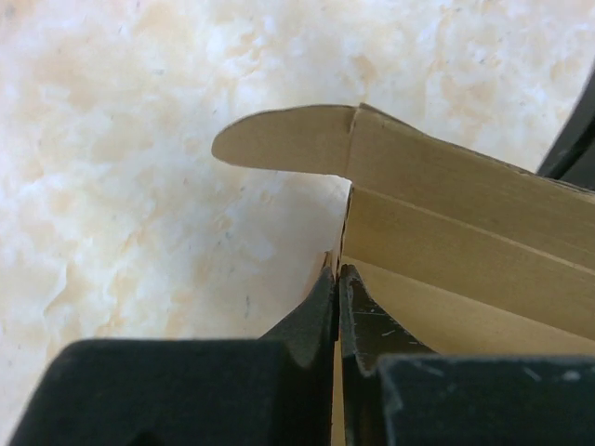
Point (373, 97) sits 257 millimeters from the camera.
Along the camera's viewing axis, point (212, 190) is 238 millimeters out.
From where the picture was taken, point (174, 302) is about 227 millimeters away.
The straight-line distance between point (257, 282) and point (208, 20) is 163 millimeters.
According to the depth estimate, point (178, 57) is 247 millimeters from the camera.
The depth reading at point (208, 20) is 252 millimeters.
